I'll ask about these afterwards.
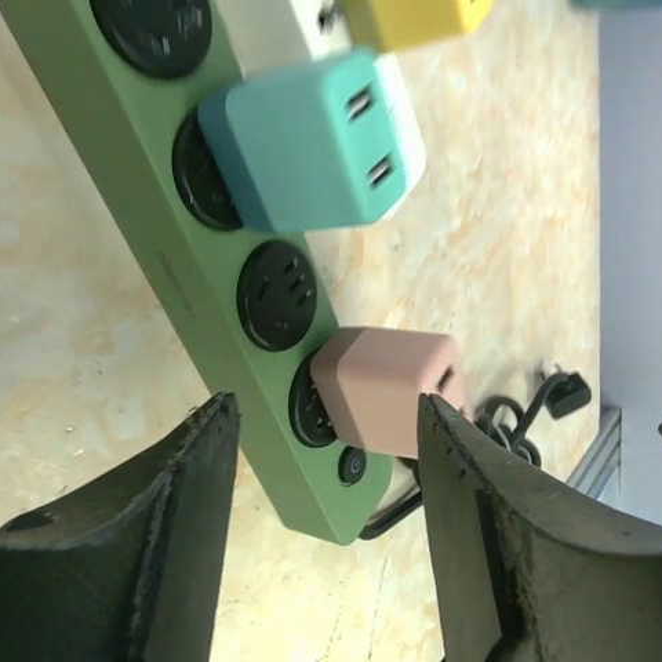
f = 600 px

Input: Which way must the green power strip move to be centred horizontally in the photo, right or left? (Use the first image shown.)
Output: right
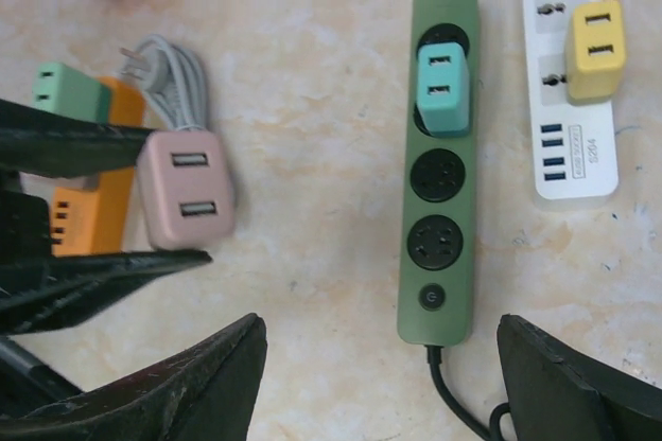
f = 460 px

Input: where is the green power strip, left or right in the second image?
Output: right
